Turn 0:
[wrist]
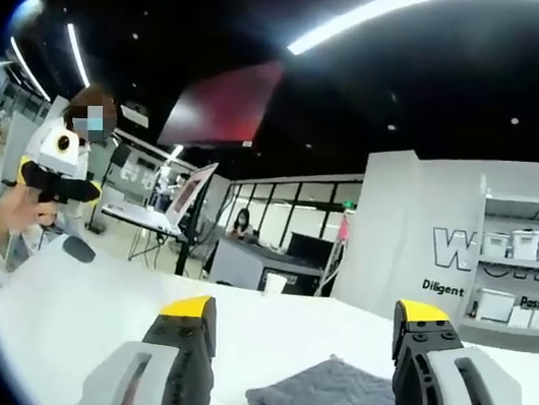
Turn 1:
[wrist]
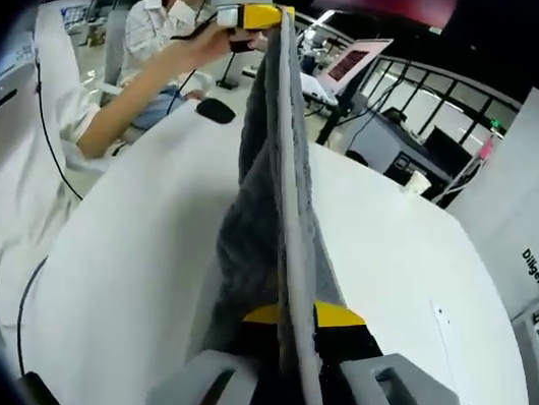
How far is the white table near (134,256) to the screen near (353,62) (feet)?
Somewhere around 2.2 ft.
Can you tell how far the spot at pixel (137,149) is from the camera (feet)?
It's about 1.0 ft away.
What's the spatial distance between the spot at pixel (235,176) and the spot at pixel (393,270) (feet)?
1.0 ft
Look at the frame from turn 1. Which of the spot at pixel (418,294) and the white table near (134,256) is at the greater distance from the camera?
The spot at pixel (418,294) sits farther back.
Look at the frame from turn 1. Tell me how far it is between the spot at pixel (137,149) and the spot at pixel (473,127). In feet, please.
It comes to 13.8 ft.
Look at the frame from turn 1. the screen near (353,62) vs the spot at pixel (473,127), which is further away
The farther one is the spot at pixel (473,127).
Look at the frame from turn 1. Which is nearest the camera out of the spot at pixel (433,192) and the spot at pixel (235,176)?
The spot at pixel (235,176), it seems.
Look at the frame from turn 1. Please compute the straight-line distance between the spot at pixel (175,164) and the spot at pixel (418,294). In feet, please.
My estimate is 1.5 ft.
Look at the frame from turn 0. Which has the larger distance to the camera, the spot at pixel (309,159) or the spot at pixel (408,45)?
The spot at pixel (309,159).
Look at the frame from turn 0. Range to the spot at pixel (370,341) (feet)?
Maybe 1.5 ft.
